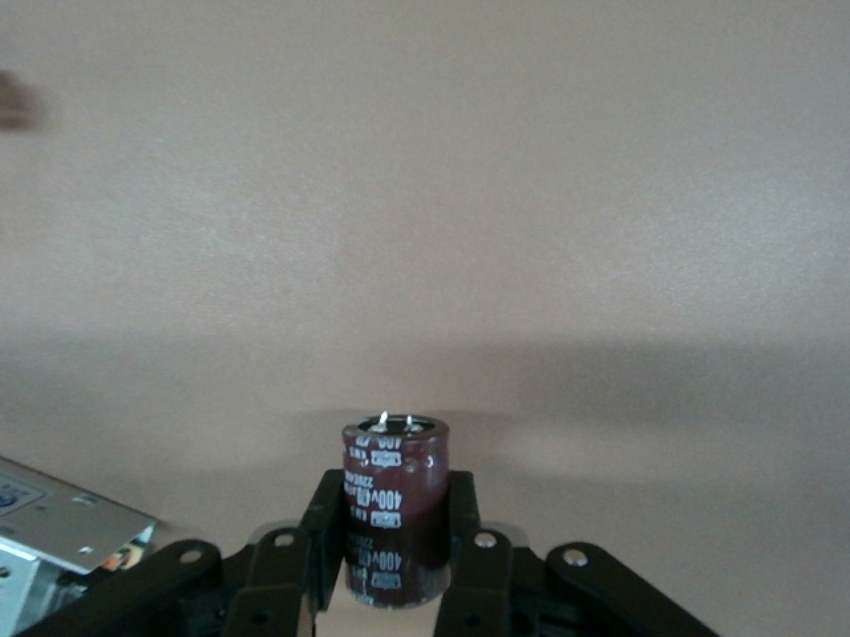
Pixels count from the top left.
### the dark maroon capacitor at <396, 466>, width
26 mm

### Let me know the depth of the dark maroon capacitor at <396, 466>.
129 mm

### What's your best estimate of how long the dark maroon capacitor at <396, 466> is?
50 mm

